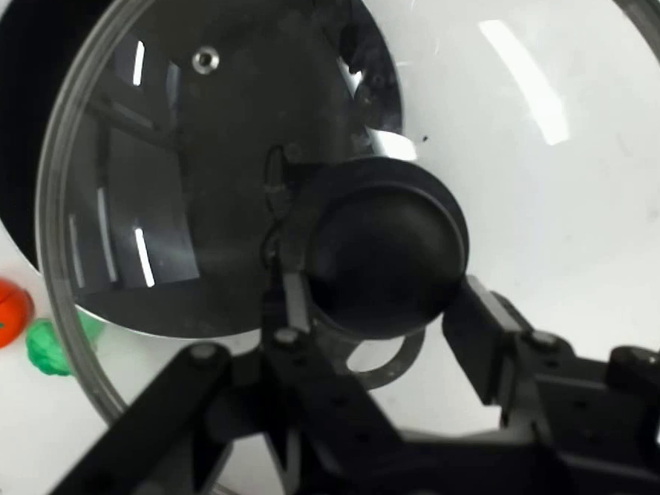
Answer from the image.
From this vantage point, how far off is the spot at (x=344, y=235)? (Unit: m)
The depth is 0.160 m.
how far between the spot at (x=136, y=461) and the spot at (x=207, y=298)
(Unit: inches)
Looks like 5.4 in.
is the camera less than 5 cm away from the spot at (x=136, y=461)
No.
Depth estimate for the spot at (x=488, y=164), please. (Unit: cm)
The depth is 43.2 cm.
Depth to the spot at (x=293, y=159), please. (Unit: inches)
Around 8.4 in.
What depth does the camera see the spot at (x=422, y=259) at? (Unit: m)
Close to 0.162 m.
